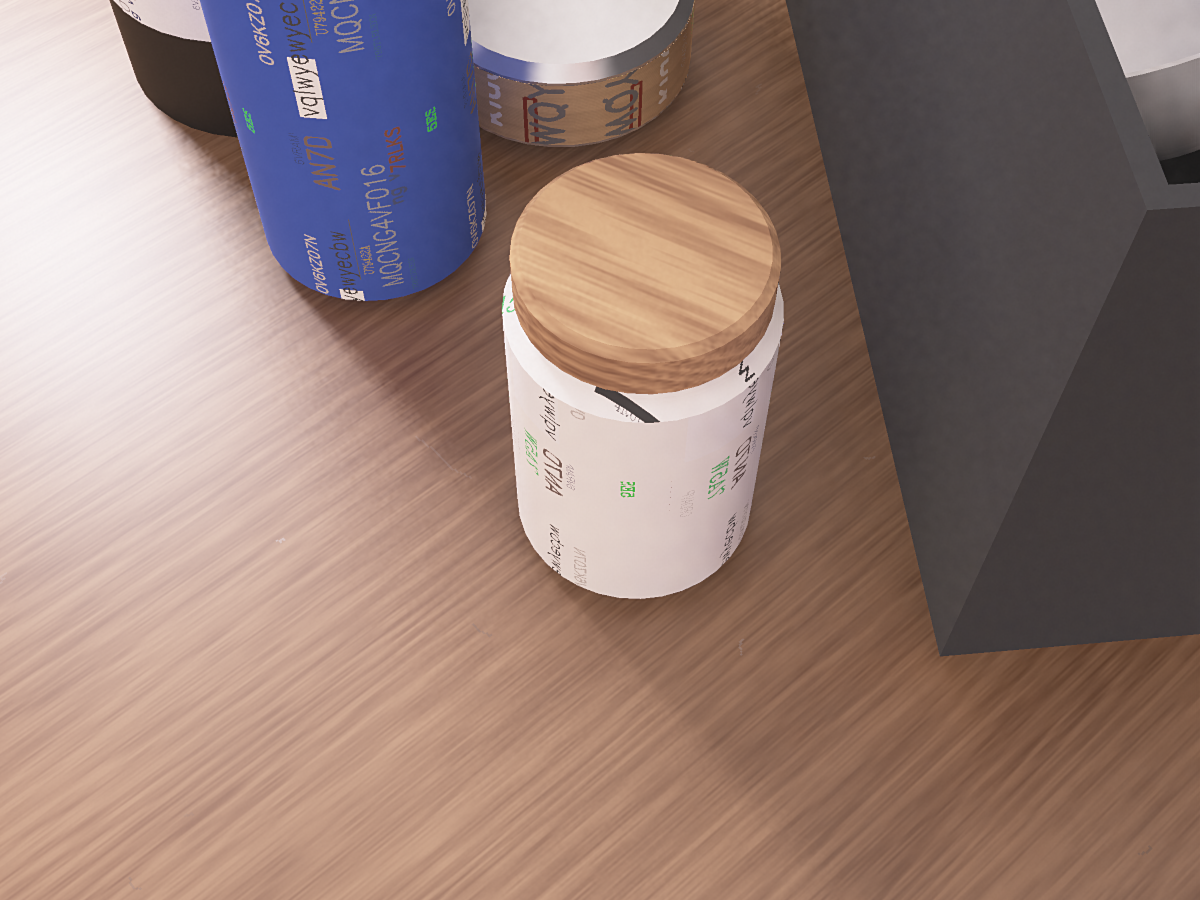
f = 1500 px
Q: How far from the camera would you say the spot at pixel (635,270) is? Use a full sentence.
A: The estimated depth of the spot at pixel (635,270) from the camera is 31.3 cm.
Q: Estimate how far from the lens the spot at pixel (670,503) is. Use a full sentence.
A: The z-distance from the camera to the spot at pixel (670,503) is 34.6 cm.
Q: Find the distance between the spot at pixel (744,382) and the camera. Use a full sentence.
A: The spot at pixel (744,382) lies at roughly 32.1 cm from the camera.
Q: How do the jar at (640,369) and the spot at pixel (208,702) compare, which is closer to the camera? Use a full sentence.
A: In this photo, of the jar at (640,369) and the spot at pixel (208,702), the one closer to the camera is the jar at (640,369).
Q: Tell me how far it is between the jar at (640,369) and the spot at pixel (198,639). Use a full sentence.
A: Taking depth into account, the jar at (640,369) and the spot at pixel (198,639) are 15.2 cm apart.
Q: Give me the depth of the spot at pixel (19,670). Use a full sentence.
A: The depth of the spot at pixel (19,670) is 38.0 cm.
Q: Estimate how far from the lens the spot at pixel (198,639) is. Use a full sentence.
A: The distance from the camera to the spot at pixel (198,639) is 38.5 cm.
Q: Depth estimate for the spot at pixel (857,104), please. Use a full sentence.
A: The picture puts the spot at pixel (857,104) at a depth of 42.5 cm.
